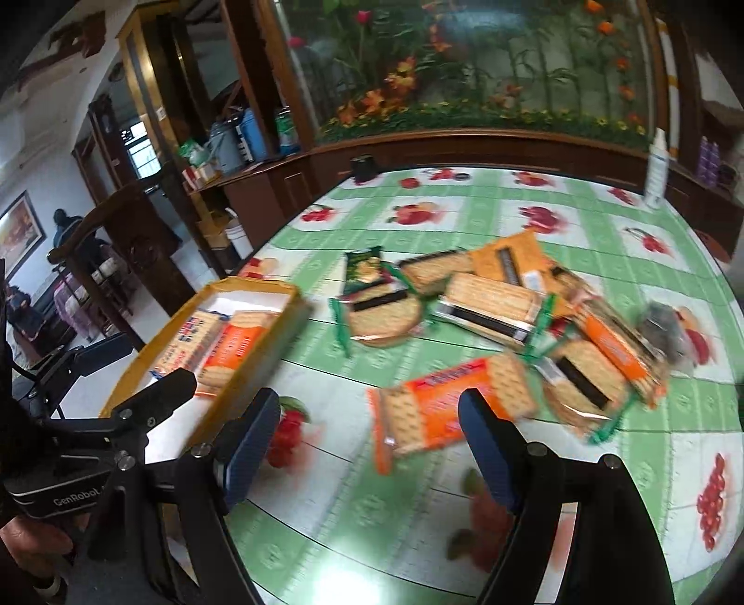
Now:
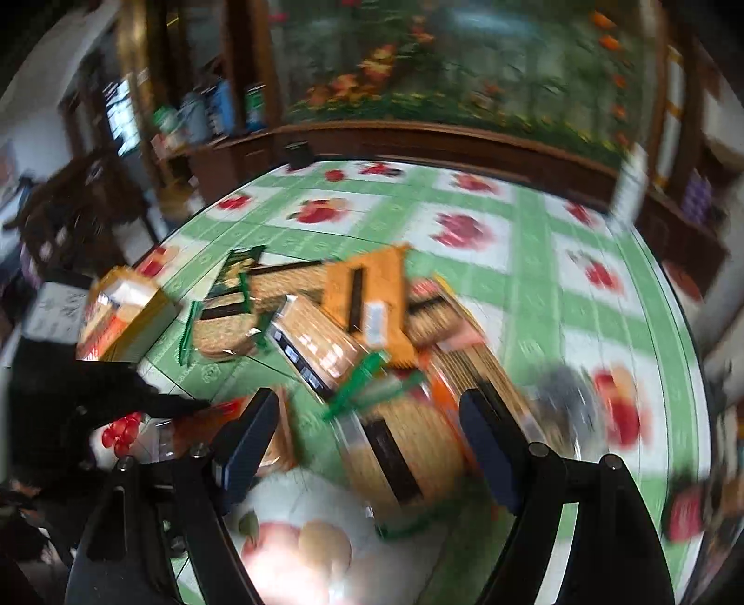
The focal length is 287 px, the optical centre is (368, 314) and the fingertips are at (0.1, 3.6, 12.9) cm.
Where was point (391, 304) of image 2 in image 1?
[543, 272]
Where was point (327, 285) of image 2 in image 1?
[475, 267]
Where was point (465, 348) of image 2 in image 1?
[594, 299]
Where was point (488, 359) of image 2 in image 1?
[608, 305]
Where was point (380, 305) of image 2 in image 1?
[535, 274]
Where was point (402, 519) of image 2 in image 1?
[607, 421]
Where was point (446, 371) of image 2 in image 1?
[594, 313]
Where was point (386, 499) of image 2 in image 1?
[590, 411]
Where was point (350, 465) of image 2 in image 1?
[557, 395]
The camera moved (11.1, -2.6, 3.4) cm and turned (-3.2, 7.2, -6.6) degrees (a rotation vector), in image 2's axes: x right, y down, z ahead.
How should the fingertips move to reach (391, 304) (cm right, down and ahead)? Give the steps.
In image 1: (543, 272)
Lens distortion: too large to triangulate
Estimated depth ≈ 19.1 cm
Right of the camera = (x − centre x) × depth / focal length = (391 − 368) × 19.1 / 287 = 1.5 cm
Down from the camera = (y − centre y) × depth / focal length = (304 − 314) × 19.1 / 287 = -0.7 cm
From the fingertips = (right, down, depth) − fingertips = (1.5, -0.7, 19.1) − (0.1, 3.6, 12.9) = (1.4, -4.3, 6.2) cm
If I closed now, would that point be between the fingertips? no
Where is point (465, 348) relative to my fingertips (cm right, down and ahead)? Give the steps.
In image 1: (594, 299)
Lens distortion: too large to triangulate
Estimated depth ≈ 18.8 cm
Right of the camera ≈ 6.6 cm
Down from the camera ≈ 2.3 cm
From the fingertips = (right, down, depth) − fingertips = (6.6, 2.3, 18.8) − (0.1, 3.6, 12.9) = (6.5, -1.3, 5.9) cm
If I closed now, would that point be between the fingertips? no
